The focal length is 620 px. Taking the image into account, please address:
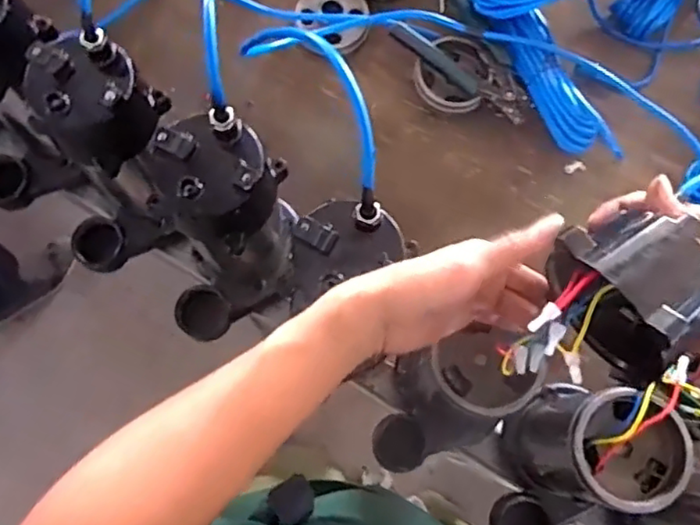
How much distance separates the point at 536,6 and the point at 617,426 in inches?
18.98

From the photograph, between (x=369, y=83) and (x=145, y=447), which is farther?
(x=369, y=83)

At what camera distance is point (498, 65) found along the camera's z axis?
735 millimetres

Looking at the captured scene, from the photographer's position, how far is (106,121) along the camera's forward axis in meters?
0.49

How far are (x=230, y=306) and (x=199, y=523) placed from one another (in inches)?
11.91

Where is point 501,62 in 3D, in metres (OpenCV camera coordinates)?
(0.178, -0.235, 0.734)

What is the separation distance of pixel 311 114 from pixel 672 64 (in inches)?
17.49

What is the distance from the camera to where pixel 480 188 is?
0.74m

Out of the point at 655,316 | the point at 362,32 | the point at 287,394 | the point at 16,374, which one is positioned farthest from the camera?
the point at 16,374

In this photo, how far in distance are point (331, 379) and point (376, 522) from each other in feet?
0.57

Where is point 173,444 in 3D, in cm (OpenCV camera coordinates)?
(-10.4, 10.7, 36.7)

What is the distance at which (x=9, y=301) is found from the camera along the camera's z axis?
1507 mm

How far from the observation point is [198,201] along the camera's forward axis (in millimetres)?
467

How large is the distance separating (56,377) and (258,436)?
4.811ft

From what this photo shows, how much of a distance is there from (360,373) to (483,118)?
0.34 metres

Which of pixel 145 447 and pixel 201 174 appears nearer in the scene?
pixel 145 447

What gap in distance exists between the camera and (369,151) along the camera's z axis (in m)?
0.41

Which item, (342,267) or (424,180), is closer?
(342,267)

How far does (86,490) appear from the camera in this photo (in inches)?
14.02

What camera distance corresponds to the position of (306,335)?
1.266ft

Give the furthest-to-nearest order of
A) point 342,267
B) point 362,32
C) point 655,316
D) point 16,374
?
1. point 16,374
2. point 362,32
3. point 342,267
4. point 655,316

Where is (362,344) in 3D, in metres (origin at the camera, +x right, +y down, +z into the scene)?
(0.008, 0.053, 0.400)

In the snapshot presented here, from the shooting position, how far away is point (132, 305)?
1.65m
